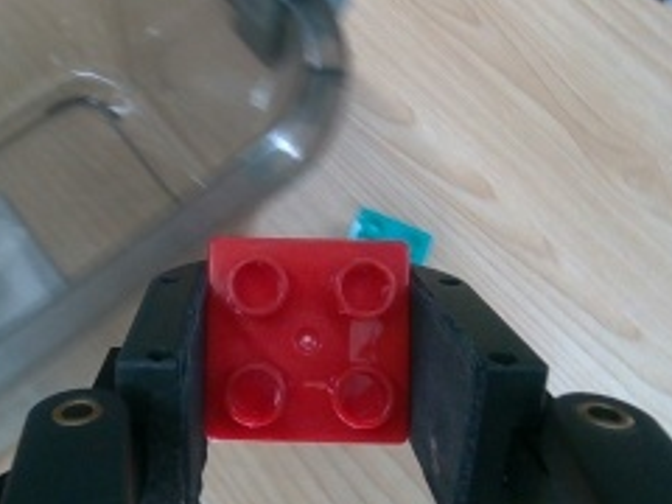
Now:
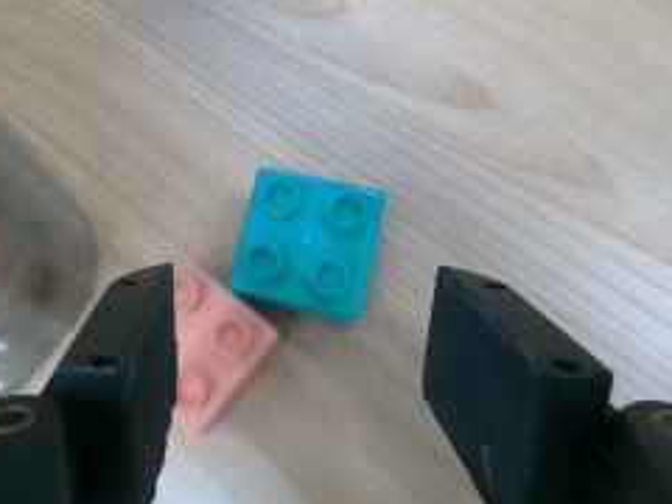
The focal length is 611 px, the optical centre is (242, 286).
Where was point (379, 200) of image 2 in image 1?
[428, 238]
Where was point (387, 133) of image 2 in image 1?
[430, 201]
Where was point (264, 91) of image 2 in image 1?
[358, 160]
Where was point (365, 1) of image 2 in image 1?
[426, 119]
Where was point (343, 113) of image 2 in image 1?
[404, 184]
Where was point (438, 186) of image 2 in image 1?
[456, 238]
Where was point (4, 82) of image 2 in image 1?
[186, 118]
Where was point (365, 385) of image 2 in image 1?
hidden
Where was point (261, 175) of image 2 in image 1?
[362, 211]
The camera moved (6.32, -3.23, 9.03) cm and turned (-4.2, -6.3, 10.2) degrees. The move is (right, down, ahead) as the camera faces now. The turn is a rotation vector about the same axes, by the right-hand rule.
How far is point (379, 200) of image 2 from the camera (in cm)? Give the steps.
Match in image 1: (428, 238)
Lens distortion: small
Corrected for the turn = (428, 238) rotated by (4.2, 6.3, -10.2) degrees = (490, 150)
Shift in x = 490 − 379 = 111 px
Pixels from centre = 490 − 242 = 248 px
Depth = (focal length × move right − pixels from centre × move ahead) / shift = (611 × 6.32 − 248 × 9.03) / 111 = (3861.52 − 2239.44) / 111 = 1622.08 / 111 = 14.6 cm
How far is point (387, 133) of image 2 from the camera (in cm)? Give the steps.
Match in image 1: (430, 201)
Lens distortion: small
Corrected for the turn = (430, 201) rotated by (4.2, 6.3, -10.2) degrees = (486, 110)
Shift in x = 486 − 387 = 99 px
Pixels from centre = 486 − 242 = 244 px
Depth = (focal length × move right − pixels from centre × move ahead) / shift = (611 × 6.32 − 244 × 9.03) / 99 = (3861.52 − 2203.32) / 99 = 1658.2 / 99 = 16.7 cm
